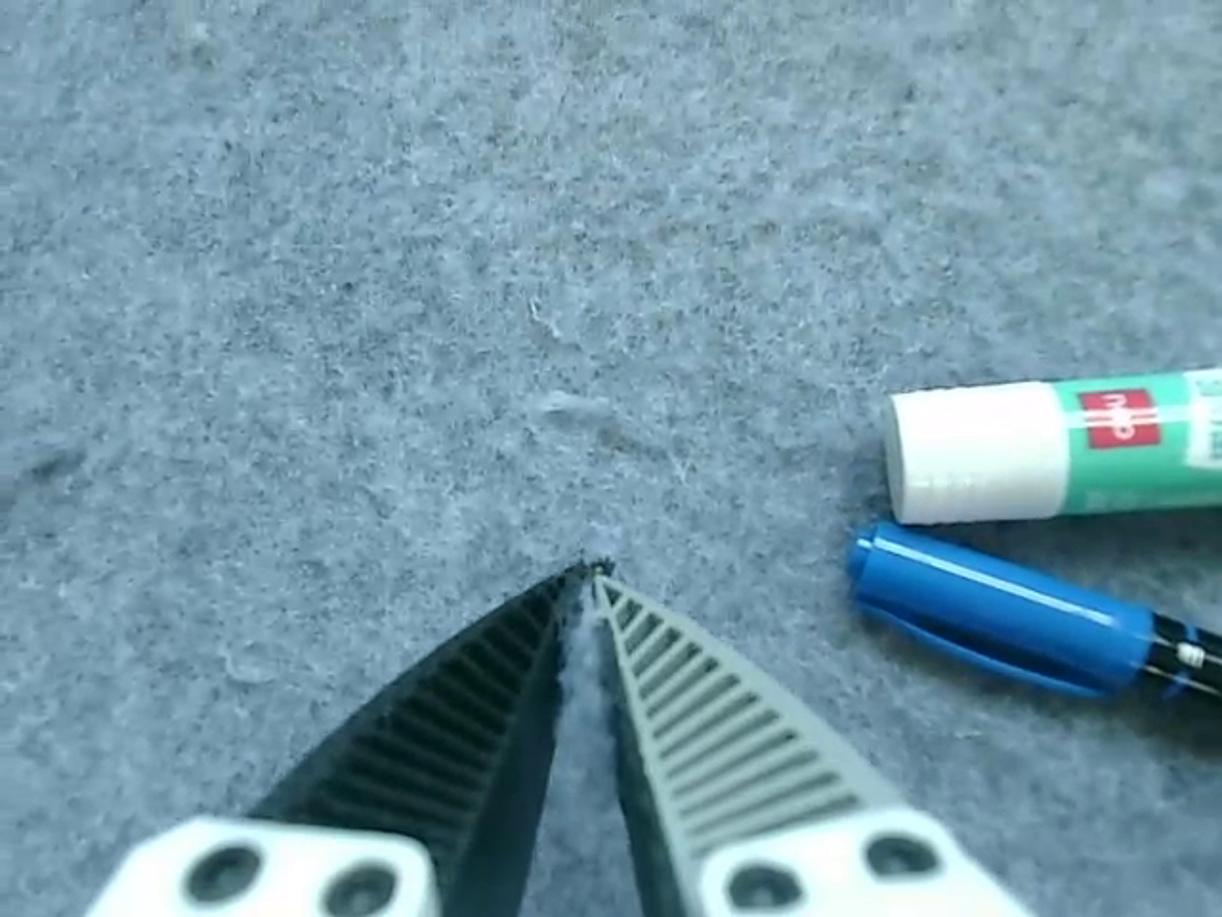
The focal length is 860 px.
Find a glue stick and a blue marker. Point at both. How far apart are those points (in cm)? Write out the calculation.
Glue stick: pixel (1020, 449), depth: about 11.9 cm
Blue marker: pixel (1024, 625), depth: about 12.4 cm
Difference in the image plane: about 2.5 cm
Depth difference = 12.4 - 11.9 = 0.5 cm
Total distance = sqrt(difference in the image plane^2 + depth difference^2) = sqrt(2.5^2 + 0.5^2) = 2.5 cm
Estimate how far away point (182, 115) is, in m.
0.182
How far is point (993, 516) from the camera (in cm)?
12.5
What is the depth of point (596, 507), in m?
0.148
